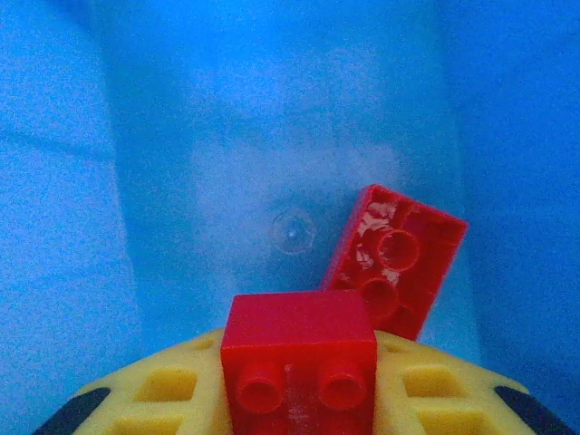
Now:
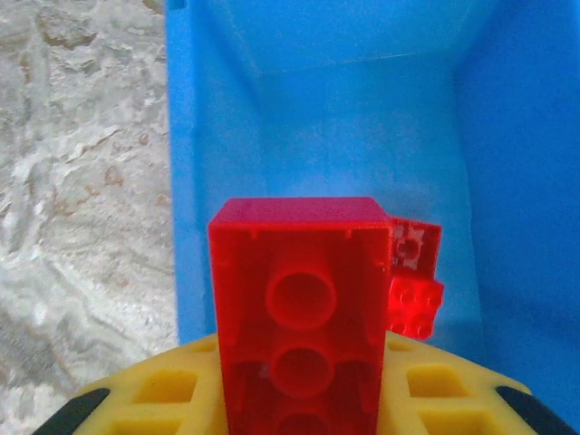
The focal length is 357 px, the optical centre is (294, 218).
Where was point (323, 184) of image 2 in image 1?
[217, 161]
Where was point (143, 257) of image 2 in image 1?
out of view
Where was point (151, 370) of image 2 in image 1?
on the gripper
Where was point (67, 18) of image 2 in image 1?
out of view
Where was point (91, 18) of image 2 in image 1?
out of view
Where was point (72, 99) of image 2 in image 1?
out of view
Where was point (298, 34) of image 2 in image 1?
out of view
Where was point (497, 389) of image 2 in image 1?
on the gripper
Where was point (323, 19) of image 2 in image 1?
out of view
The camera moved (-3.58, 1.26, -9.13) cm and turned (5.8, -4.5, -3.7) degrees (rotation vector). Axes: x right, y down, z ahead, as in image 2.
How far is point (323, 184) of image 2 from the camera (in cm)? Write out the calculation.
In image 1: (217, 161)
Lens distortion: small
Without the rotation = (217, 161) rotated by (-5.8, 4.5, 3.7) degrees = (249, 194)
Shift in x = 249 - 323 = -74 px
Pixels from centre = 249 - 294 = -45 px
Depth = (focal length * move right - pixels from centre * move ahead) / shift = (357 * (-3.58) - (-45) * (-9.13)) / (-74) = (-1278.06 - 410.85) / (-74) = -1688.91 / (-74) = 22.8 cm
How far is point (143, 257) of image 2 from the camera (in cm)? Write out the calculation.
In image 1: out of view, so can't triangulate
Depth ~ 24.3 cm
